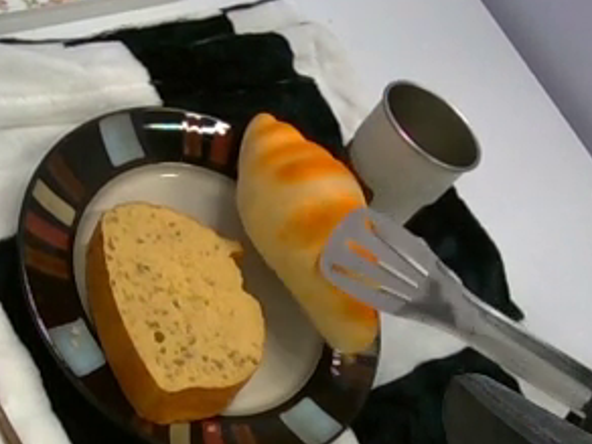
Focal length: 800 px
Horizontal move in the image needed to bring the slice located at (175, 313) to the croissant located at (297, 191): right.
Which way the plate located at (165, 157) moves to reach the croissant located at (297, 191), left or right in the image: right.
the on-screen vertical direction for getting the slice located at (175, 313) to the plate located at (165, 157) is up
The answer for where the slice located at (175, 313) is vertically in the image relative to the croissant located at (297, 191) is down.
